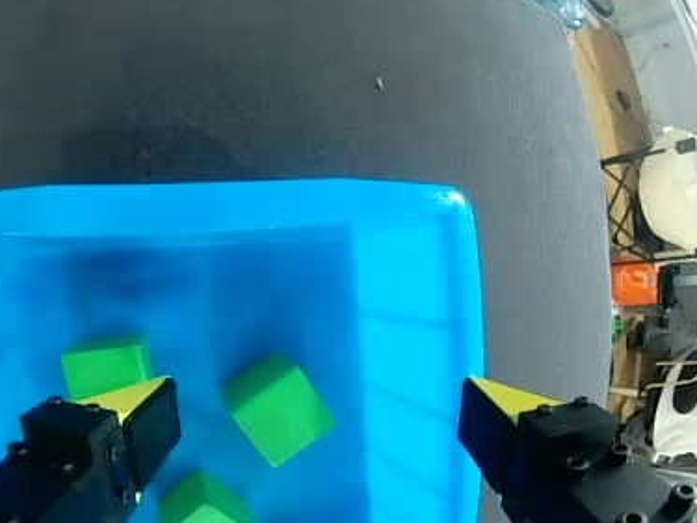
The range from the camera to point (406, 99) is 0.200 metres.
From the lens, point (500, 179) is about 0.226 metres away.
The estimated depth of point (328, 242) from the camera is 0.171 metres.
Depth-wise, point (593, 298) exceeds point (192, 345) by 0.121 metres.
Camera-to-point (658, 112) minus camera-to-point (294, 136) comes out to 1.689 metres.
